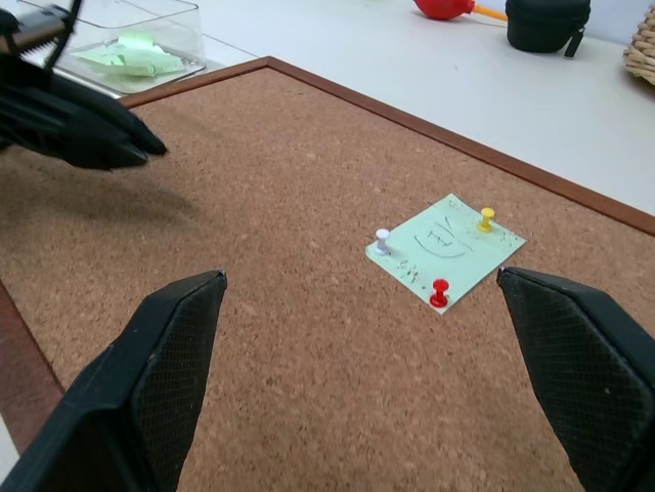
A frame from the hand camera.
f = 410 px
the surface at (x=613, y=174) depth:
286mm
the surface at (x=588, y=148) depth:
313mm
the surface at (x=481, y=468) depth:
128mm
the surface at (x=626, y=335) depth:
65mm
